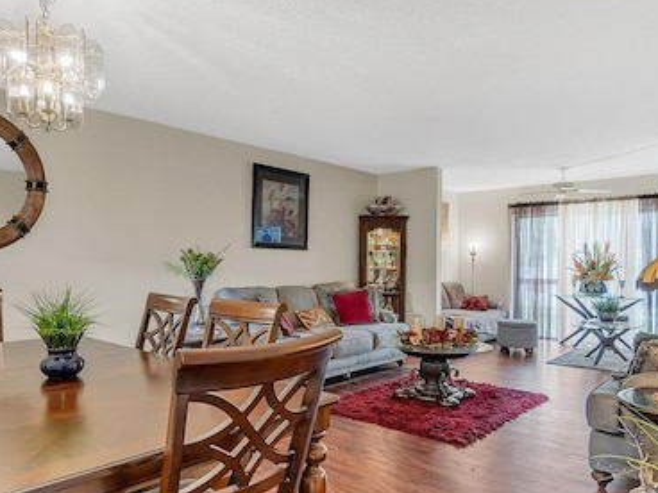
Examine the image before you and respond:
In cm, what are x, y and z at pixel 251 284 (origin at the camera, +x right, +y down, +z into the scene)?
(-87, 43, 539)

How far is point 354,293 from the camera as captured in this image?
579cm

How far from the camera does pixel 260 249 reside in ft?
18.0

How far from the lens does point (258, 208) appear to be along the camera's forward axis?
5400 millimetres

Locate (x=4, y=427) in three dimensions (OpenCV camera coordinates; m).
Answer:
(-0.84, 0.47, 1.21)

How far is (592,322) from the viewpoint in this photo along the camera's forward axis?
6.47m

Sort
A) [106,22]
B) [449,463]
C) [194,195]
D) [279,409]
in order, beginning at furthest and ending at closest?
[194,195]
[449,463]
[106,22]
[279,409]

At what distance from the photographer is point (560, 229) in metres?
8.04

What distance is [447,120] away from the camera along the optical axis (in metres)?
4.53

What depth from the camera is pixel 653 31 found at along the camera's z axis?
9.51 ft

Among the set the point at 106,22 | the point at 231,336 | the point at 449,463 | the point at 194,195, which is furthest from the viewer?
the point at 194,195

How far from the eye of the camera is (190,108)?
4044mm

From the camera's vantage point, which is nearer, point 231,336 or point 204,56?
point 231,336

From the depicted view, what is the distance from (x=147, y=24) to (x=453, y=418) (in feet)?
10.8

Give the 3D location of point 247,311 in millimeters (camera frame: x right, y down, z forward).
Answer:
(-359, 284, 2130)

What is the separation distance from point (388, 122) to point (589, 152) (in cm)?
260

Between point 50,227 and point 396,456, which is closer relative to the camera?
point 396,456

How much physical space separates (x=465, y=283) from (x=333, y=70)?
252 inches

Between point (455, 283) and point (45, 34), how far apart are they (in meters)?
7.15

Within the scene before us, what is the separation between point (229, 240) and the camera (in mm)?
5115

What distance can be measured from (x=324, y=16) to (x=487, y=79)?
1435mm

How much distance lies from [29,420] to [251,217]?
417 cm

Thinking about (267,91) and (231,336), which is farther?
(267,91)
